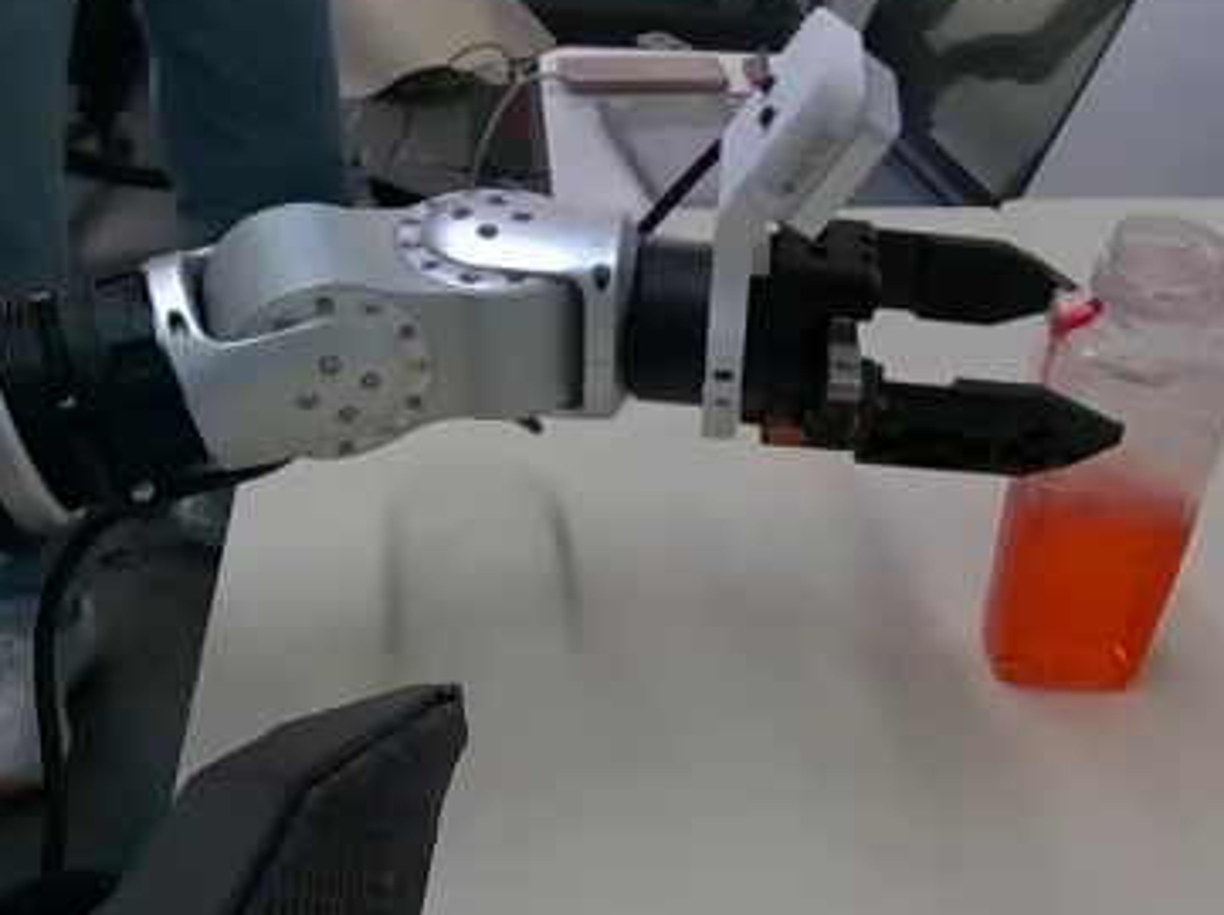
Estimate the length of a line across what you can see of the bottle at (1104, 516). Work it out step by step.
Actual size ≈ 15.5 cm
Edges: (1061, 689), (1180, 222)
Apparent size = sqrt((1180 - 1061)^2 + (689 - 222)^2) = 482 px
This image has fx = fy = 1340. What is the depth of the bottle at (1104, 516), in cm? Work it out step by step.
Distance = focal length * actual size / apparent size = 1340 * 15.5 / 482 = 43.1 cm
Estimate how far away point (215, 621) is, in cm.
44.3
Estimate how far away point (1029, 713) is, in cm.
44.2
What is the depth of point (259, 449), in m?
0.364
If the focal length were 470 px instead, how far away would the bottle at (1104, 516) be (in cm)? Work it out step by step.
Distance = focal length * actual size / apparent size = 470 * 15.5 / 482 = 15.1 cm
